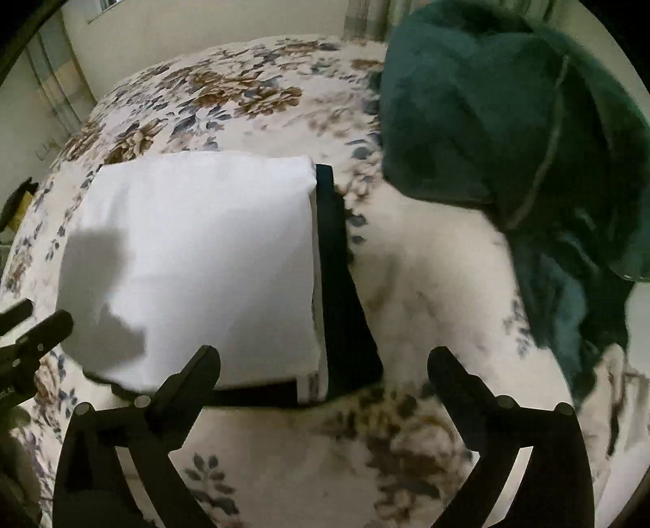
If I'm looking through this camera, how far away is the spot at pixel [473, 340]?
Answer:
about 0.279 m
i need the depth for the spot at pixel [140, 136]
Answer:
about 0.415 m
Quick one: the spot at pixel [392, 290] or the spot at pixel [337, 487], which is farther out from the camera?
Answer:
the spot at pixel [392, 290]
